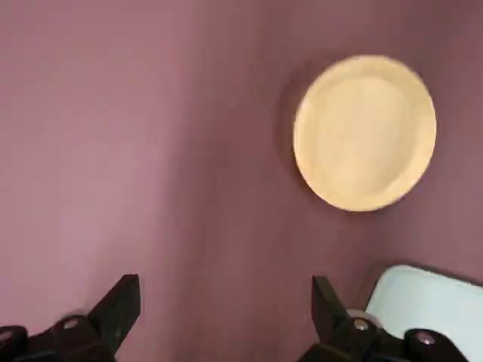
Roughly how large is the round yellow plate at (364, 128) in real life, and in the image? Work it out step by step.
Real size ~ 19.1 cm
Opposite edges: (364, 55), (364, 210)
Size in the image = 210 - 55 = 155 px
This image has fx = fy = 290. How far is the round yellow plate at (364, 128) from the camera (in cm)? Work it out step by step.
Distance from the camera = focal length * real size / size in the image = 290 * 19.1 / 155 = 35.7 cm
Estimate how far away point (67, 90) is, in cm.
32.5
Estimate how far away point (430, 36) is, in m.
0.367
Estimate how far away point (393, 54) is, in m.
0.365
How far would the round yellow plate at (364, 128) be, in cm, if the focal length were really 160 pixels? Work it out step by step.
Distance from the camera = focal length * real size / size in the image = 160 * 19.1 / 155 = 19.7 cm
